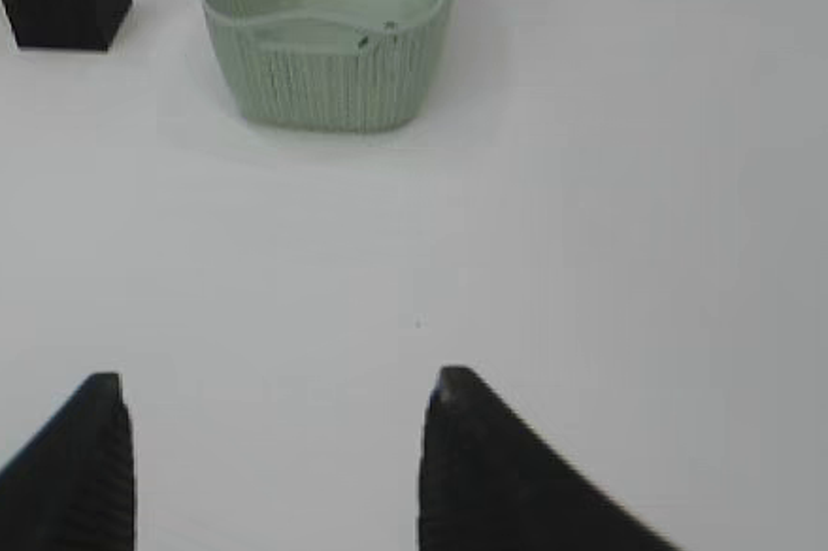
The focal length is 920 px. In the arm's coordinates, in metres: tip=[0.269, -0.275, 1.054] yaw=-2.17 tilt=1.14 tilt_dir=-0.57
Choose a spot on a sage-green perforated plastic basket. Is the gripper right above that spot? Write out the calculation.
Sage-green perforated plastic basket: pixel (334, 50)
Spot straight below the gripper: below the picture
Offset right in the picture ≈ 0.030 m
Offset up in the picture ≈ 0.360 m
Picture right, in the arm's axes = (cos(yaw), sin(yaw)) = (cos(-2.17), sin(-2.17)) = (-0.564, -0.826)
Picture up, in the arm's axes = (-sin(yaw), cos(yaw)) = (0.826, -0.564)
Move = offset right · picture right + offset up · picture up = 0.030 · (-0.564, -0.826) + 0.360 · (0.826, -0.564) = (0.280, -0.228) m
New position = tip + move = (0.269, -0.275) + (0.280, -0.228) = (0.549, -0.503) m
Distance to move = √(0.280² + (-0.228)²) = 0.361 m
Lined up (within 0.02 m)? 0.361 ≥ 0.02, so no
